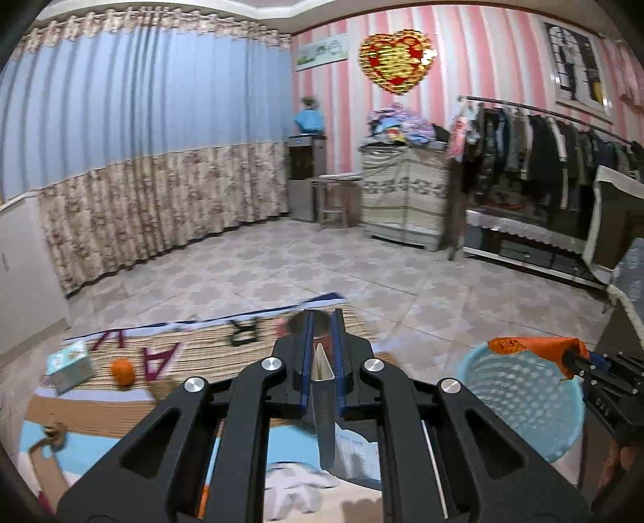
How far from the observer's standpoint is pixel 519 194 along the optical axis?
1673 mm

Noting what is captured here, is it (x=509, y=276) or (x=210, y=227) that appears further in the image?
(x=210, y=227)

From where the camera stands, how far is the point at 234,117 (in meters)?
2.292

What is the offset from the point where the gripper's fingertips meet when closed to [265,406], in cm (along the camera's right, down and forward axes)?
(-1.6, 0.9, -6.9)

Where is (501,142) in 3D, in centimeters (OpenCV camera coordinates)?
(130.7, -82.8, 132.0)

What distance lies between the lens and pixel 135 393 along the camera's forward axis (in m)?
0.266

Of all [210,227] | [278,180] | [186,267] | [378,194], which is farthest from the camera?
[278,180]

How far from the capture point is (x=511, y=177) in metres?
1.373

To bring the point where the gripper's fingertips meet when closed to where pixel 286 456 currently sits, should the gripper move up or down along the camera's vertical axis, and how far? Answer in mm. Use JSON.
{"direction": "down", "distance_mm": 199}

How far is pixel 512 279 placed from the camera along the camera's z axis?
1.480 meters

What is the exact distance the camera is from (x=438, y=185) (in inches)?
70.63

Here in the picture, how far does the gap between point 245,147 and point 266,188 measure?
1.863 feet

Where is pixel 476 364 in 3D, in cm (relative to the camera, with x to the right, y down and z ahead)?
(26.1, 18.3, 33.2)

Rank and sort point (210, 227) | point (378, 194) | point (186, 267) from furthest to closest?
point (210, 227), point (378, 194), point (186, 267)

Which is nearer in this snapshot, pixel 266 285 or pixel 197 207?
pixel 266 285

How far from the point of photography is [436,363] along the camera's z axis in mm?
905

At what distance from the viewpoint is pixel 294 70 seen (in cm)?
263.9

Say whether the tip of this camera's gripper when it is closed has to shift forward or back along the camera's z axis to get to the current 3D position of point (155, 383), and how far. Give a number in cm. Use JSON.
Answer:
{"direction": "forward", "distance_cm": 11.9}

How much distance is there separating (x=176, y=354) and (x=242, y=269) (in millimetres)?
1483

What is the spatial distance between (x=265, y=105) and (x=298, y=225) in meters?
1.531

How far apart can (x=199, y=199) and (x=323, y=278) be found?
159.7 cm

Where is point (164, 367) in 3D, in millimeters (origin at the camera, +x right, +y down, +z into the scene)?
(-269, 190, 332)

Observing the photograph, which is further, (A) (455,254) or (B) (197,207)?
(B) (197,207)

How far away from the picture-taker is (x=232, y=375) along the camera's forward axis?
0.337 m

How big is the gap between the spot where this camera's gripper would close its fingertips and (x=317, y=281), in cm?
149.3

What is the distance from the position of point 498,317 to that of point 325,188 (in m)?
2.226

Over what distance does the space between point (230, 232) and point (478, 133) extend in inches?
103.10
